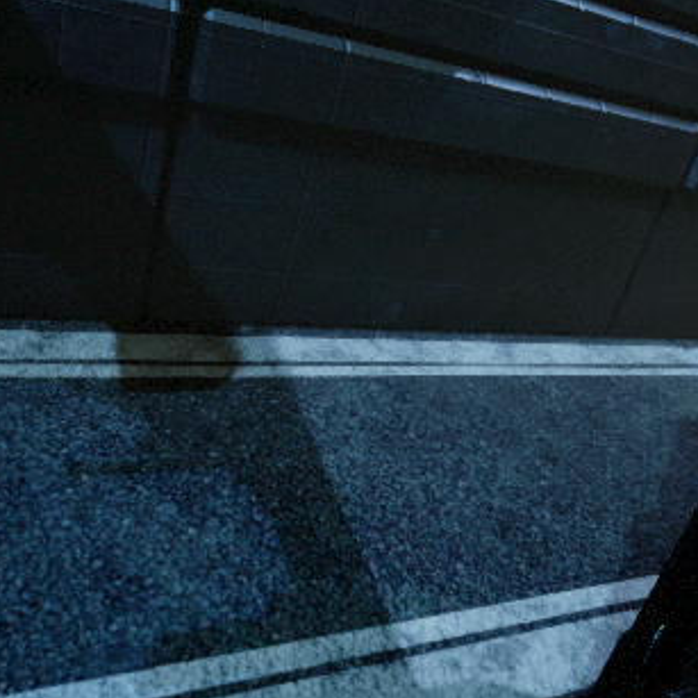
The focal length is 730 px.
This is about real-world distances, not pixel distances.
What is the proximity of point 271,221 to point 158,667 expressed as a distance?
13.4 ft

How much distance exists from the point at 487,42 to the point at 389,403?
363cm

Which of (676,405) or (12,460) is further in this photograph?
(676,405)

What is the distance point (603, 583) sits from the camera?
5.82m

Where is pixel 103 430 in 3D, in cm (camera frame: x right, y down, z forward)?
(-187, 59, 603)

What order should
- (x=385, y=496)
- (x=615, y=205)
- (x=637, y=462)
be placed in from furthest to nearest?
1. (x=615, y=205)
2. (x=637, y=462)
3. (x=385, y=496)

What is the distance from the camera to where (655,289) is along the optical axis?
9559 millimetres

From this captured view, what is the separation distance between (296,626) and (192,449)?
1.77 metres

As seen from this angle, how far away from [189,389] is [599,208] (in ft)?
17.0

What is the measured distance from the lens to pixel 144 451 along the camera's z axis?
234 inches

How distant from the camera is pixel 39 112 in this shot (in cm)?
601

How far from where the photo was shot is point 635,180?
320 inches

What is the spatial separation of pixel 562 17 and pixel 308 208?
315cm

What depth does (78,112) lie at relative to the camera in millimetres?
6091

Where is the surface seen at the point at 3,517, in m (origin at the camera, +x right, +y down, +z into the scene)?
(-2.20, 1.04, 5.15)

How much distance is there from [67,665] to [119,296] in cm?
360

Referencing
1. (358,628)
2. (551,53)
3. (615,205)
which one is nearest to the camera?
(358,628)

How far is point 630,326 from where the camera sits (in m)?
9.80

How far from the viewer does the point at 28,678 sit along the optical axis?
4.31 m

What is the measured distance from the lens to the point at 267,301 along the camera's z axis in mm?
7710

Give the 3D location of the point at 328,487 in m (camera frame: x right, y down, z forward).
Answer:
(-0.13, 1.07, 6.05)

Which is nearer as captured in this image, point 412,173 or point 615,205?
point 412,173

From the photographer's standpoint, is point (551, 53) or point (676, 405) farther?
point (676, 405)
